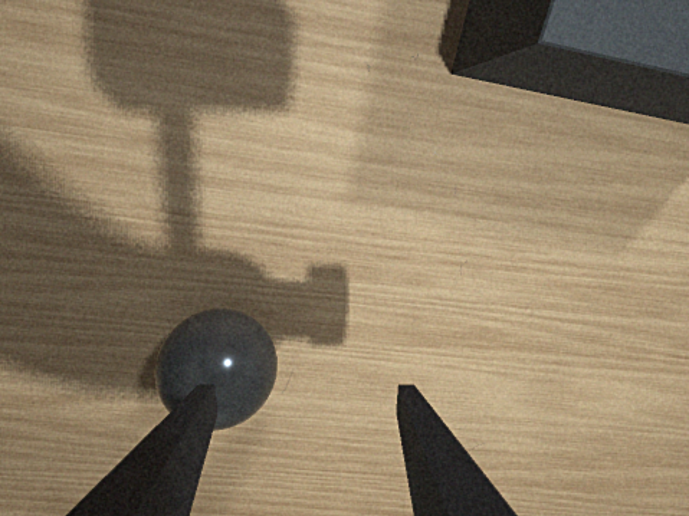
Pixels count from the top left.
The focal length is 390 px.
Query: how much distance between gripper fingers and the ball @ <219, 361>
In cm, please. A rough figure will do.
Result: 6 cm
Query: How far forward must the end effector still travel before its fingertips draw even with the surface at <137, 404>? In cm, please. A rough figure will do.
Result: 9 cm
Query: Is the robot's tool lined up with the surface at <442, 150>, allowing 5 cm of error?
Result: No
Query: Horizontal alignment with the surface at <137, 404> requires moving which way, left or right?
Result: Left
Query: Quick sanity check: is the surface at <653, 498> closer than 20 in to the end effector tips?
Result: Yes
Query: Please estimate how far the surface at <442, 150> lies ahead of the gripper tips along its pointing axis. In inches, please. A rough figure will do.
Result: 4 in
